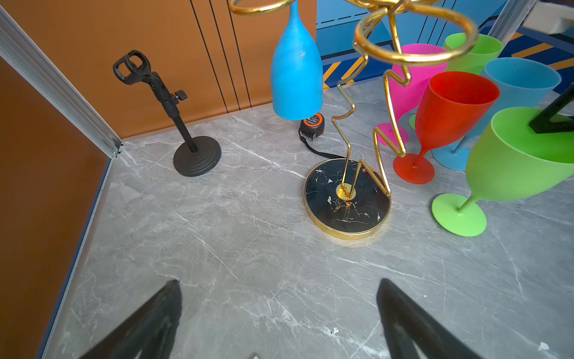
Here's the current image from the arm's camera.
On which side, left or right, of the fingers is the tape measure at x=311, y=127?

Right.

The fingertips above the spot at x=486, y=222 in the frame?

No.

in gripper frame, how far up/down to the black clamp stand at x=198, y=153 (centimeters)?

Down: 7.8 cm.

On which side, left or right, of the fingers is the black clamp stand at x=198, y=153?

Left.

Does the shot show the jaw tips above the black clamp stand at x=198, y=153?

No.

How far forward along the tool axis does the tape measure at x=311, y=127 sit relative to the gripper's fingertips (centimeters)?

39.7 cm.

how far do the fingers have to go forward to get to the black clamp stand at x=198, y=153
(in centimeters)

37.3 cm.

